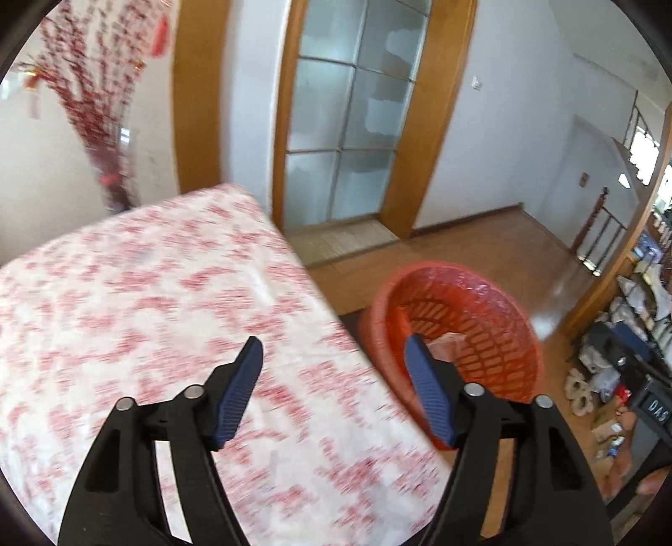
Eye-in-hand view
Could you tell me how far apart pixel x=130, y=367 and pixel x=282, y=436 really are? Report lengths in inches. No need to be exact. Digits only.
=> 7
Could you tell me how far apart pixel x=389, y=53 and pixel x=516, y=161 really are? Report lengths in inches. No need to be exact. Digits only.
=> 76
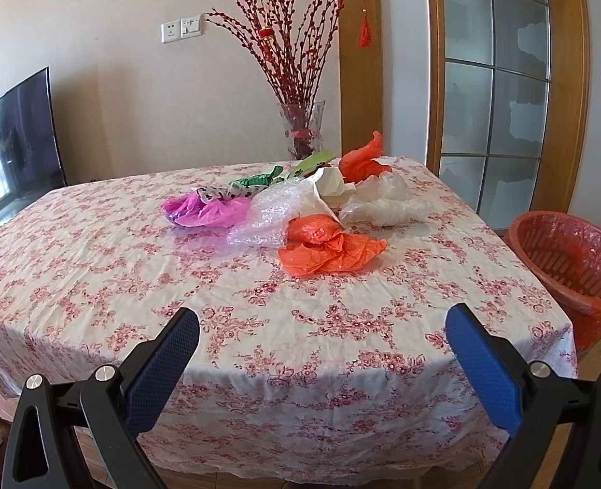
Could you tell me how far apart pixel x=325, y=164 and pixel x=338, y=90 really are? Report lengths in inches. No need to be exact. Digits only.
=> 28
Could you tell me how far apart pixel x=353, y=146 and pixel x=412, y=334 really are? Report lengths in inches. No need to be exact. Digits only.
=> 38
